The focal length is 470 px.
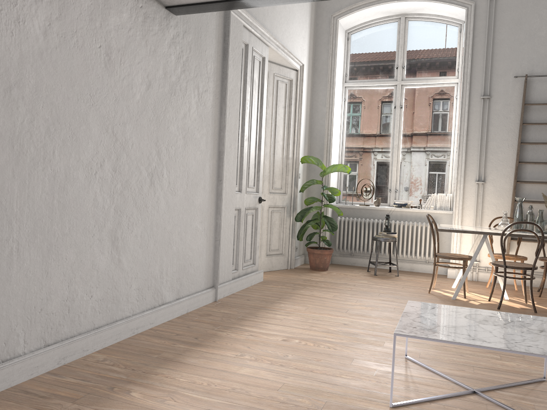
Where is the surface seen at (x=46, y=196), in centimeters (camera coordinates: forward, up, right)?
(267, 7, -128)

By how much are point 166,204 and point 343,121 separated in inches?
179

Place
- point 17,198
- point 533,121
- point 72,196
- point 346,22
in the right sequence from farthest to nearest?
1. point 346,22
2. point 533,121
3. point 72,196
4. point 17,198

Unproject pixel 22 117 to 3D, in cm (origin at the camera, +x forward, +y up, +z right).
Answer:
(249, 48, -132)

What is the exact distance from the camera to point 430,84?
7.18 m

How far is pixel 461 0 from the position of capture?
6523 mm

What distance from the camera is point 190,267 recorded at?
4198mm

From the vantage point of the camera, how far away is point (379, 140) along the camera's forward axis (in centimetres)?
748

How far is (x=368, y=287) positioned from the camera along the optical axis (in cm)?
569

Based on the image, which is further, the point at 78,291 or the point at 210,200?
the point at 210,200

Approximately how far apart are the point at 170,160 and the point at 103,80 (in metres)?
0.92

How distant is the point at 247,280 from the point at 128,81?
2.76m

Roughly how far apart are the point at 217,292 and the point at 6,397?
239 cm

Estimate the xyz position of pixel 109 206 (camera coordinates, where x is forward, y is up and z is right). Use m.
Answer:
(3.16, 0.01, -1.10)

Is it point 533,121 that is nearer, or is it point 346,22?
point 533,121

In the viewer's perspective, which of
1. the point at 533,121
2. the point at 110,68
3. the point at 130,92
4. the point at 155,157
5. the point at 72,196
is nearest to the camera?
the point at 72,196

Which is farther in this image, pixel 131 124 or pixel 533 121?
pixel 533 121

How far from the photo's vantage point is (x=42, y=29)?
258 cm

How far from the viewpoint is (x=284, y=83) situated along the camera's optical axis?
6.52m

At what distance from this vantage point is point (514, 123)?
6343mm

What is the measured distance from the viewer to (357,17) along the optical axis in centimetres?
727

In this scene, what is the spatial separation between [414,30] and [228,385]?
641cm

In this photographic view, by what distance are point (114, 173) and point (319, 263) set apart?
4.05m
